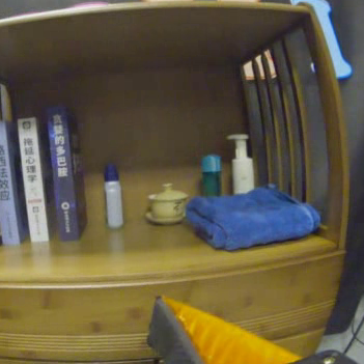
The camera sees the white pump bottle near (241, 165) at a depth of 69.7 cm.
Between pixel (229, 287) and the folded blue towel near (254, 218), the lens is nearest to pixel (229, 287).
Looking through the camera, the small white spray bottle near (114, 196) is about 65.6 cm away.
The real-world distance between the white pump bottle near (241, 165) and the brown wooden cabinet near (136, 239) is approximately 27.8 cm.
Between pixel (94, 162) and the brown wooden cabinet near (136, 239), the greater distance from the camera belongs to pixel (94, 162).
For pixel (4, 223) versus pixel (137, 278), the deeper object is pixel (4, 223).
Measured point to point, the wooden worktop near (58, 260) and the small white spray bottle near (114, 196) are 22.9 cm apart.
Measured point to point, pixel (278, 164) and the folded blue towel near (254, 218) are 23.1 cm apart.
